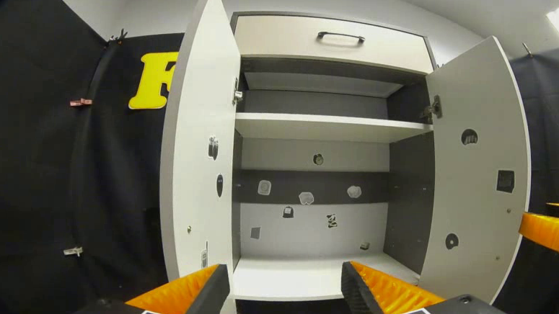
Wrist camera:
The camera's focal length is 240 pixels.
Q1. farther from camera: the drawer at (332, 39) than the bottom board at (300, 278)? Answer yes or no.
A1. No.

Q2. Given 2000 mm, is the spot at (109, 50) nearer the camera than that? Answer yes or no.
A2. Yes.

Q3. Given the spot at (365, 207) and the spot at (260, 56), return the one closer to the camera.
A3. The spot at (260, 56).

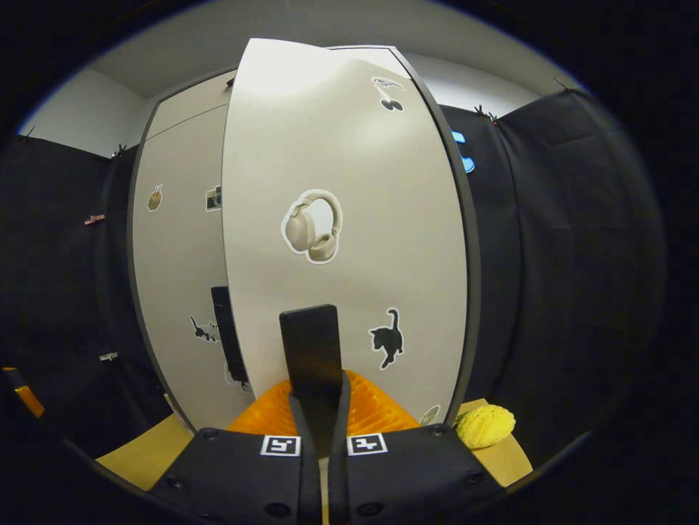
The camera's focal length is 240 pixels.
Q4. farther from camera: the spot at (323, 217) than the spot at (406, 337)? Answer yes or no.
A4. No.

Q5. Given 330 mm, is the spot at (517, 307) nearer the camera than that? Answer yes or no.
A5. No.

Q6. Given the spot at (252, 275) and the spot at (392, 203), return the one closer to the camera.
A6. The spot at (252, 275).

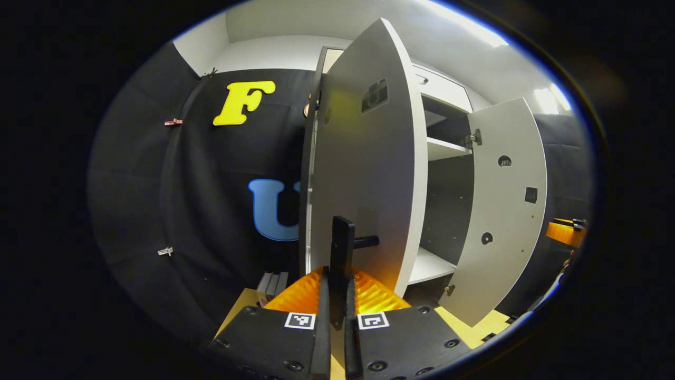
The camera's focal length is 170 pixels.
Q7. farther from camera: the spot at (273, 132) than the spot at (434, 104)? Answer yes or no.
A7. Yes.

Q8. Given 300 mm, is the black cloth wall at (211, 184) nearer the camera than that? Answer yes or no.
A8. No.

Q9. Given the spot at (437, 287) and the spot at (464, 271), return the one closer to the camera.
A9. The spot at (464, 271).

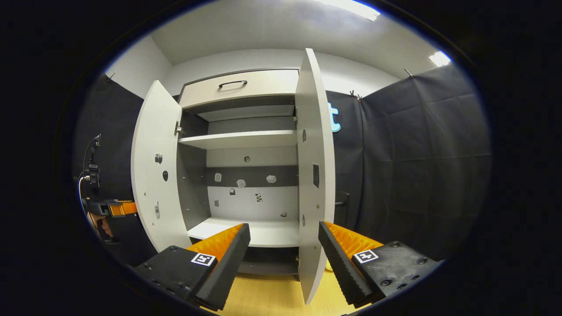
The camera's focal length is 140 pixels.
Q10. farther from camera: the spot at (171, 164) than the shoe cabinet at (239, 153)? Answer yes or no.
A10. No.

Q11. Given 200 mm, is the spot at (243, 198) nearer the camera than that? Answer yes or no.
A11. No.

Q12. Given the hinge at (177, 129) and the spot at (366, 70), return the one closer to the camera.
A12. The hinge at (177, 129).

